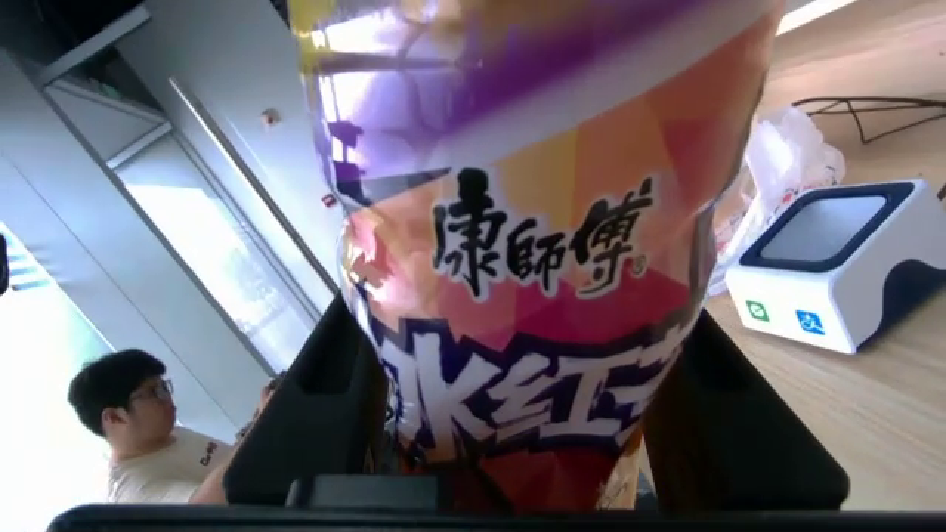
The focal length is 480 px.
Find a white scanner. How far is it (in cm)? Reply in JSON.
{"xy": [843, 281], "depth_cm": 31.0}
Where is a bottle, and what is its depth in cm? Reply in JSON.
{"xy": [547, 222], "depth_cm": 5.8}
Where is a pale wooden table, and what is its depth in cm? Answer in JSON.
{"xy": [902, 399], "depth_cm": 27.9}
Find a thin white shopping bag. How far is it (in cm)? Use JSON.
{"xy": [776, 148], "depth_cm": 51.1}
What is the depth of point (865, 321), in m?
0.316
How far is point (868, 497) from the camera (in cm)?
24.8
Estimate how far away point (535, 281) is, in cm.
6.3
